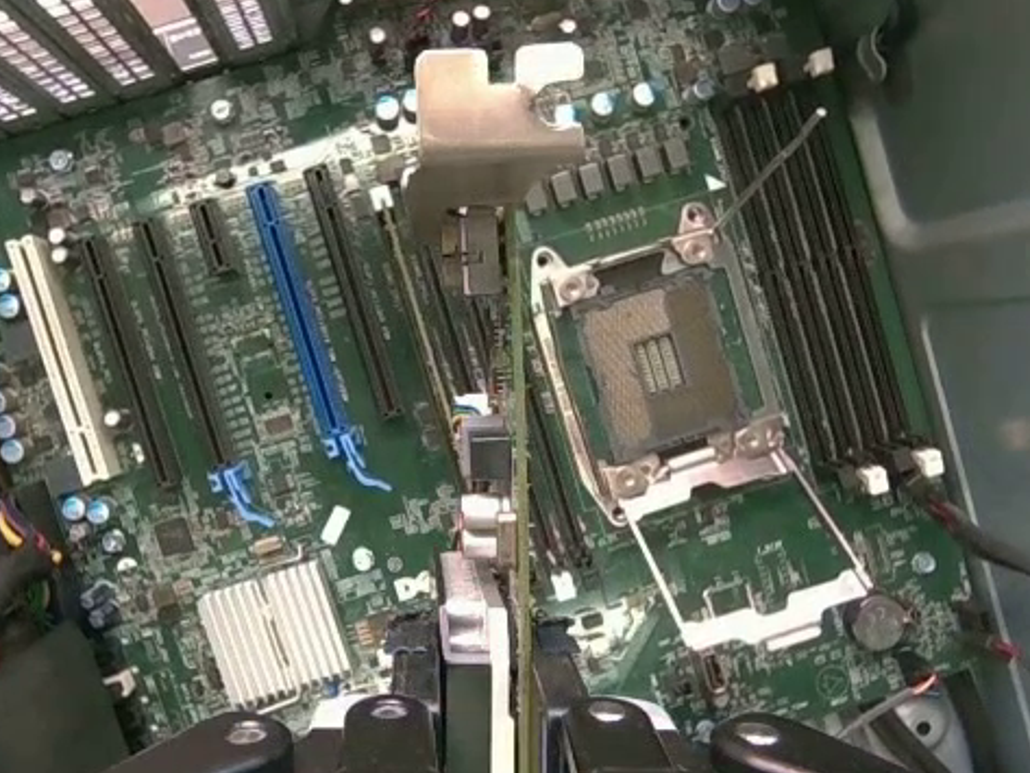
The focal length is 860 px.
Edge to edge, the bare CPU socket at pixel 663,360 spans 76 mm.
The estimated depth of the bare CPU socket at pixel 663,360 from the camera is 304 mm.
